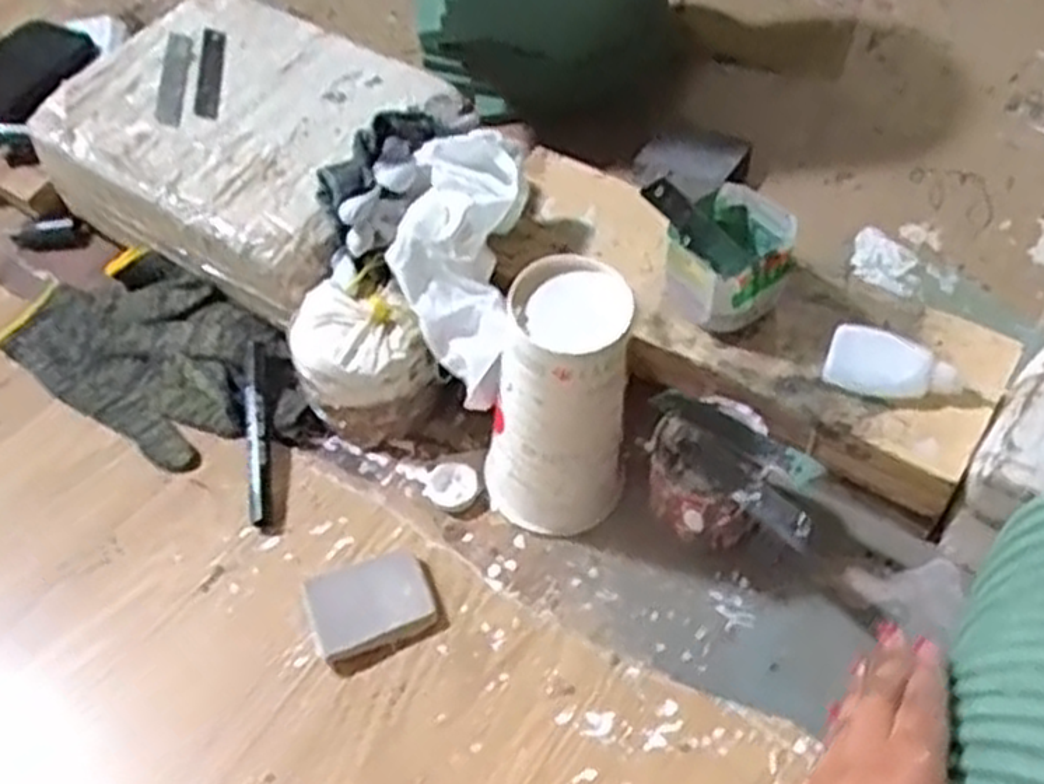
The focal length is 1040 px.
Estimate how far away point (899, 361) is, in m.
0.567
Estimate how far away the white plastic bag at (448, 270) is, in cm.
58.0
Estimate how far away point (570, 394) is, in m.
0.539
